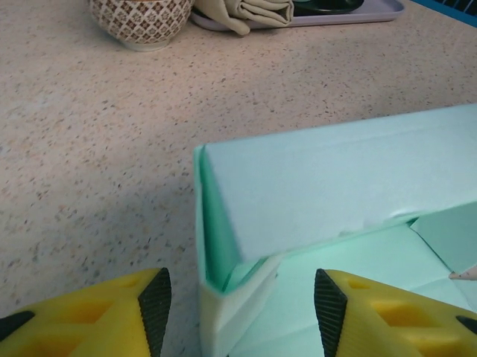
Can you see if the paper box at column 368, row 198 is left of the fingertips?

No.

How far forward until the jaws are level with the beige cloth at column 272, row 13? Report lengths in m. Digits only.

0.292

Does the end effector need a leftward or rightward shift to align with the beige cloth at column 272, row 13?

right

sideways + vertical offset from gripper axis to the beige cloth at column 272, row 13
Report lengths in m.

0.030 to the right; 0.091 up

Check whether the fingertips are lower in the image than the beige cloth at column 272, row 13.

Yes.

